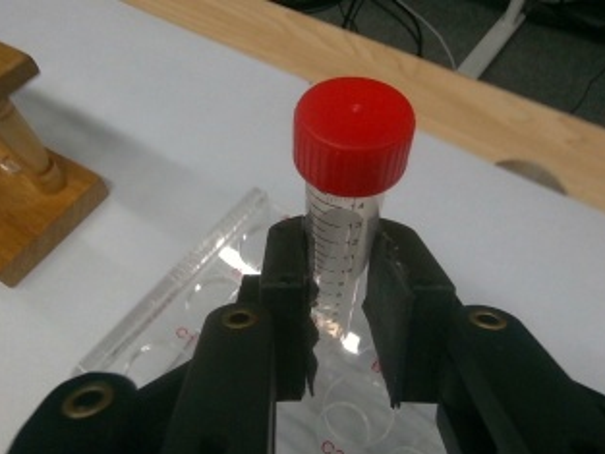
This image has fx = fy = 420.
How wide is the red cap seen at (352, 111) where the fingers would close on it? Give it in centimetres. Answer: 1.6
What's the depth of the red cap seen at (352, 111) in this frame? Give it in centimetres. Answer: 5.8
